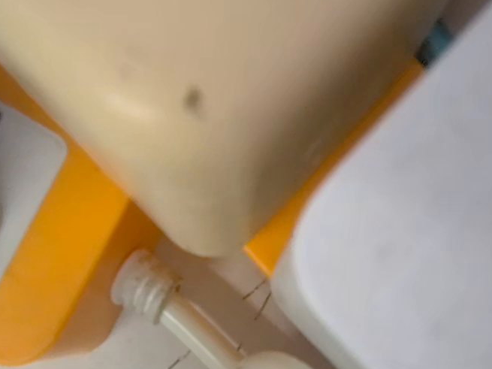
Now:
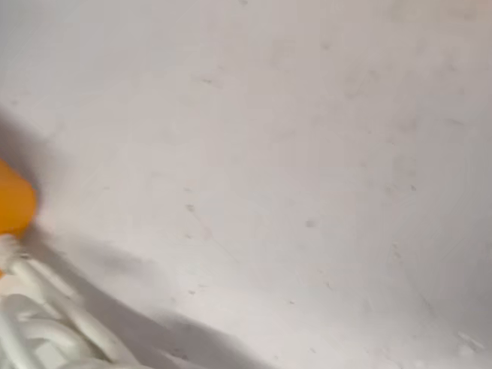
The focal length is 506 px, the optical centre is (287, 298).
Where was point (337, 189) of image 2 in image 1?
out of view
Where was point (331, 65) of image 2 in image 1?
out of view
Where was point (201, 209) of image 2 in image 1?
out of view
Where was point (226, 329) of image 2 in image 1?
out of view
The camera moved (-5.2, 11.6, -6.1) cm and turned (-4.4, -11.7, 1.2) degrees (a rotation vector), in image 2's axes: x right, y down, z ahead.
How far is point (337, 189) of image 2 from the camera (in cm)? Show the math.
Same point in image 1: out of view, so can't triangulate
Depth ≈ 19.9 cm
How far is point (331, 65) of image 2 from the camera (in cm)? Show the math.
Same point in image 1: out of view, so can't triangulate
Depth ≈ 19.7 cm
